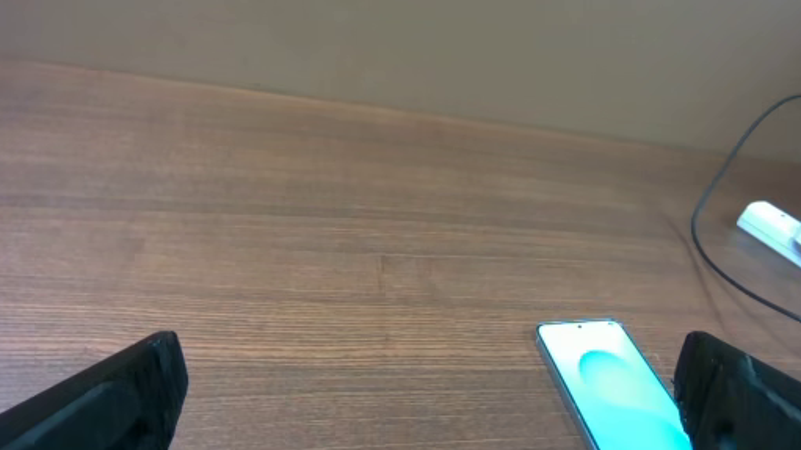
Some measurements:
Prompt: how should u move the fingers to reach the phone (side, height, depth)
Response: Right: 110 mm, then down: 182 mm, then forward: 149 mm

